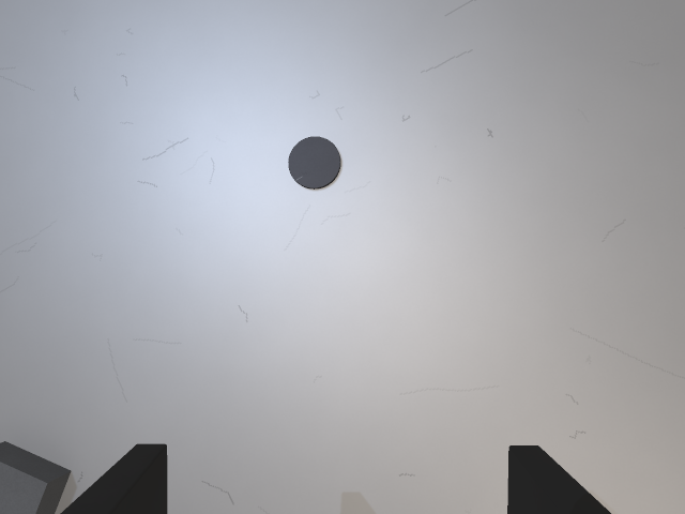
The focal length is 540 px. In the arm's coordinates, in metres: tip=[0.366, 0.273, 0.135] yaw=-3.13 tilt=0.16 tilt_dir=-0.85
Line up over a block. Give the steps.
Block: pixel (29, 482)
Going straight down, the gripper lands at: (364, 407)
Offset right in the picture: about -0.131 m
Offset up in the picture: about -0.028 m
Picture right, in the arm's axes = (cos(yaw), sin(yaw)) = (cos(-3.13), sin(-3.13)) = (-1.000, -0.012)
Picture up, in the arm's axes = (-sin(yaw), cos(yaw)) = (0.012, -1.000)
Move = offset right * picture right + offset up * picture up = -0.131 * (-1.000, -0.012) + (-0.028) * (0.012, -1.000) = (0.131, 0.030) m
New position = tip + move = (0.366, 0.273) + (0.131, 0.030) = (0.497, 0.303) m
Length of the move = sqrt(0.131^2 + 0.030^2) = 0.134 m
Already lined up (within 0.02 m)? 0.134 >= 0.02, so no
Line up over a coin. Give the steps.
Coin: pixel (314, 163)
Going straight down, the gripper lands at: (364, 407)
Offset right in the picture: about -0.021 m
Offset up in the picture: about 0.100 m
Picture right, in the arm's axes = (cos(yaw), sin(yaw)) = (cos(-3.13), sin(-3.13)) = (-1.000, -0.012)
Picture up, in the arm's axes = (-sin(yaw), cos(yaw)) = (0.012, -1.000)
Move = offset right * picture right + offset up * picture up = -0.021 * (-1.000, -0.012) + 0.100 * (0.012, -1.000) = (0.022, -0.100) m
New position = tip + move = (0.366, 0.273) + (0.022, -0.100) = (0.388, 0.173) m
Length of the move = sqrt(0.022^2 + (-0.100)^2) = 0.102 m
Already lined up (within 0.02 m)? 0.102 >= 0.02, so no
